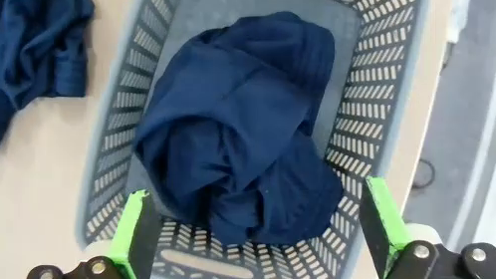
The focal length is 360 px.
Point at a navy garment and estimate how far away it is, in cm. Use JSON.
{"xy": [224, 146], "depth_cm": 24.3}
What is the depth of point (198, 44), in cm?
28.9
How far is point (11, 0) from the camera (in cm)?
26.9
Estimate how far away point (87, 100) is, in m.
0.352
